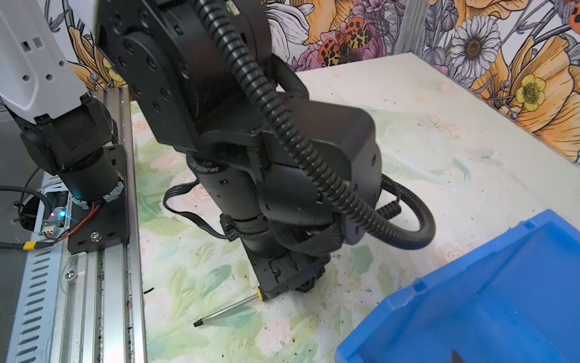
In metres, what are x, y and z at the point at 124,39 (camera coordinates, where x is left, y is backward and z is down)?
(0.076, -0.144, -0.060)

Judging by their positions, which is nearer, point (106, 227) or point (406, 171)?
point (106, 227)

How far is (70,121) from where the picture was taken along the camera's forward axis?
33.7 cm

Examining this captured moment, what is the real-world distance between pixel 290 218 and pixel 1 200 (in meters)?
0.500

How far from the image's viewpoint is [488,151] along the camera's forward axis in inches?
20.94

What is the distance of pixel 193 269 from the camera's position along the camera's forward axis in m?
0.365

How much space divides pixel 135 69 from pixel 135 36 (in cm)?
1.4

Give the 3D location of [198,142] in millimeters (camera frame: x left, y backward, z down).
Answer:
(50, -165, -19)

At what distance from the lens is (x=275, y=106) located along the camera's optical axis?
121 millimetres

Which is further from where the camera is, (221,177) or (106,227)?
(106,227)

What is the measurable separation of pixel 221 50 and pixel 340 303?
290 millimetres

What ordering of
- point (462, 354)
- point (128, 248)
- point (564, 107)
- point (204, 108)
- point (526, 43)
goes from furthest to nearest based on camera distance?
point (526, 43), point (564, 107), point (128, 248), point (462, 354), point (204, 108)

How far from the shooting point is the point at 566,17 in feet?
1.718

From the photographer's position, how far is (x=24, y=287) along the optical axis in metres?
0.349

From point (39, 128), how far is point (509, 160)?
2.211 ft

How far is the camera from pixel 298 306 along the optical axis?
0.330 metres

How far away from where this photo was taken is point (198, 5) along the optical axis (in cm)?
12.2

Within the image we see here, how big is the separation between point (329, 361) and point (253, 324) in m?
0.089

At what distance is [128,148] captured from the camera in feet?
1.731

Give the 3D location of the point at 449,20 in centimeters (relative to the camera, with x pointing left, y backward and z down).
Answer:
(-39.0, -75.1, -36.2)

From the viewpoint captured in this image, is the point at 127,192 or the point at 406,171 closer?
the point at 127,192

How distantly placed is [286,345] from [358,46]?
30.01 inches

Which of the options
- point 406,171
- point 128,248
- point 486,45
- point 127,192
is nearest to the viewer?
point 128,248
